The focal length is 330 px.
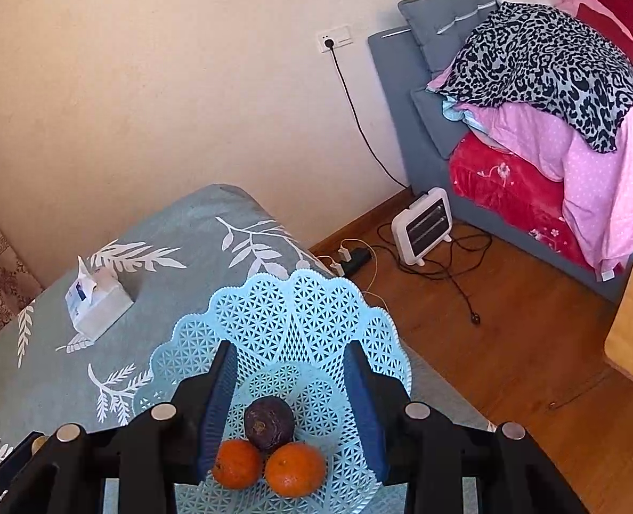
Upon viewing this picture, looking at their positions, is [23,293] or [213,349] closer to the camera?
[213,349]

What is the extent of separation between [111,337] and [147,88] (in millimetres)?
947

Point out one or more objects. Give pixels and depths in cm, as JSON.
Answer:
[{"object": "basket", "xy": [291, 303], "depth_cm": 26.8}, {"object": "wooden floor", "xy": [531, 372], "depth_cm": 81.3}, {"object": "oranges", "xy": [238, 464], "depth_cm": 18.1}, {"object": "small heater", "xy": [422, 226], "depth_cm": 126.8}]

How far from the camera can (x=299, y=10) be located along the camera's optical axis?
1046 mm

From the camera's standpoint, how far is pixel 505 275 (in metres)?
1.117

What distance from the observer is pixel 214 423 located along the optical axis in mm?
82

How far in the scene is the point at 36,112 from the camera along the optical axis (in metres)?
0.742

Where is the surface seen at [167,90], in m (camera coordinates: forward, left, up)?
(0.966, 0.511, 0.598)

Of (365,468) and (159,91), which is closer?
(365,468)

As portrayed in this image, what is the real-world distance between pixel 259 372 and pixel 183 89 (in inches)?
42.96

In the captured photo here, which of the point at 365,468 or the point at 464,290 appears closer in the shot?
the point at 365,468

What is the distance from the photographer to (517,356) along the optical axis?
34.25 inches

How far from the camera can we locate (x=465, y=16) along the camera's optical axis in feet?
3.563

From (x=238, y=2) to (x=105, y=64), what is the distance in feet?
1.766

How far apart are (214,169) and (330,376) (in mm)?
1093

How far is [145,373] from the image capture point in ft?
1.020

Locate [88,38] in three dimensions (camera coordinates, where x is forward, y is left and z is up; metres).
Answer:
(0.732, 0.757, 0.772)

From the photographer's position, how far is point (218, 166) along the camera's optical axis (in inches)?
46.14
